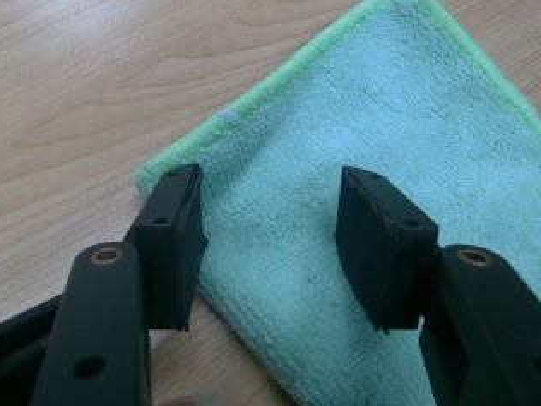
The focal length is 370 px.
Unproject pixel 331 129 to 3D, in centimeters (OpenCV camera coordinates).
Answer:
(1.9, -2.3, 11.7)

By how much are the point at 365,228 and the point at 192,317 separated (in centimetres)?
5.2

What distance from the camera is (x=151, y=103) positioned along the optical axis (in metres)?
0.126

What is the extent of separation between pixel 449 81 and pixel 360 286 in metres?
0.086

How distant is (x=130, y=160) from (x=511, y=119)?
12.6 cm

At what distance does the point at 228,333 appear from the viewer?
101 mm

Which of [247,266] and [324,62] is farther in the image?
[324,62]

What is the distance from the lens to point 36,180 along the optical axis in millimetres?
111

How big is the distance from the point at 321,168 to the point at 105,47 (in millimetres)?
91

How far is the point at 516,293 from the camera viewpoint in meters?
0.063

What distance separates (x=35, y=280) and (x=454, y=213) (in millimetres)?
121

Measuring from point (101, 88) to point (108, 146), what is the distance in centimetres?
2.3

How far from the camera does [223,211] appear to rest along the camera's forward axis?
0.333 feet

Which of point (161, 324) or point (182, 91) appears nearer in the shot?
point (161, 324)

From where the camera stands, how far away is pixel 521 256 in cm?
10.6

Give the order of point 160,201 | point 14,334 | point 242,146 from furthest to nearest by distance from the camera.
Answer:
1. point 242,146
2. point 160,201
3. point 14,334

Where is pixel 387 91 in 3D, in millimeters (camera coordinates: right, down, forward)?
(39, -37, 127)

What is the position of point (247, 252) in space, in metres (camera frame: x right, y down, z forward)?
(-0.006, 0.013, 0.098)

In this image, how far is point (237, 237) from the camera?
99 millimetres

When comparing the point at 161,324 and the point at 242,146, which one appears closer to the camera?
the point at 161,324

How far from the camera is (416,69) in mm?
133

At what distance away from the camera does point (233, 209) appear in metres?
0.102

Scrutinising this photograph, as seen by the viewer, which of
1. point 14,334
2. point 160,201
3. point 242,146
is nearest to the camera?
point 14,334
